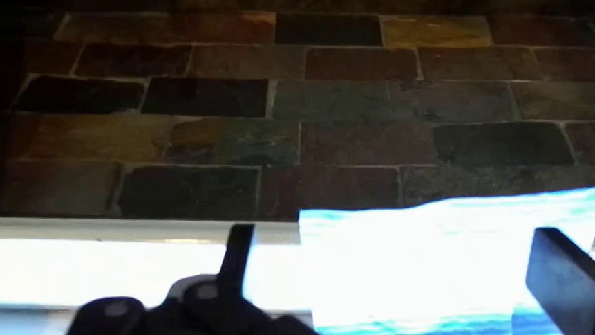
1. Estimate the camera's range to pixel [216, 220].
33.2 centimetres
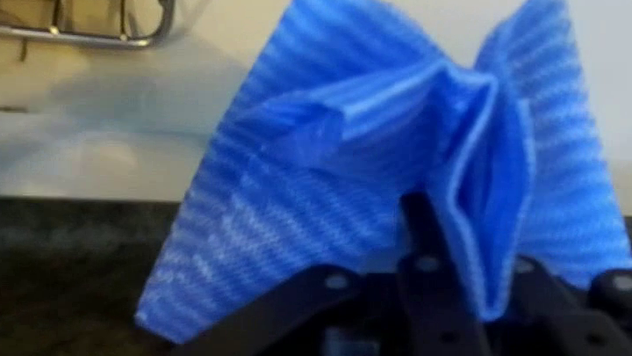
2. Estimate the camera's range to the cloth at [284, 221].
15.4 centimetres
